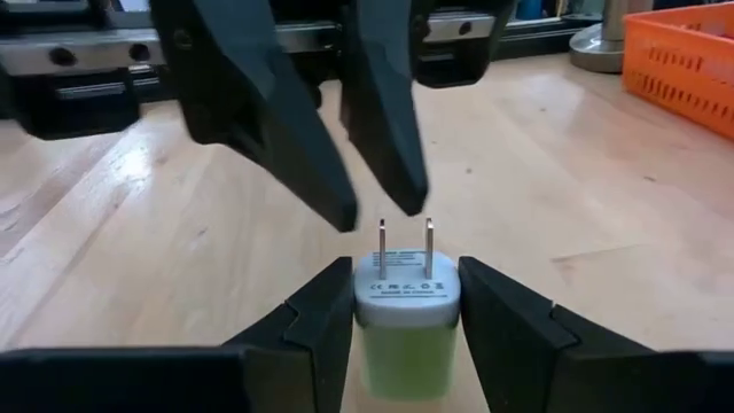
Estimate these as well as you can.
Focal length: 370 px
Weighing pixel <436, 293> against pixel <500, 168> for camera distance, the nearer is pixel <436, 293>.
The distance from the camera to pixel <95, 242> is 8 inches.
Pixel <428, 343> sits 4 inches from the camera.
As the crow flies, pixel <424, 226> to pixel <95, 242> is 7 inches.
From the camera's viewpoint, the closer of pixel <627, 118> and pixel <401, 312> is pixel <401, 312>.
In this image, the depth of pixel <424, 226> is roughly 8 inches.
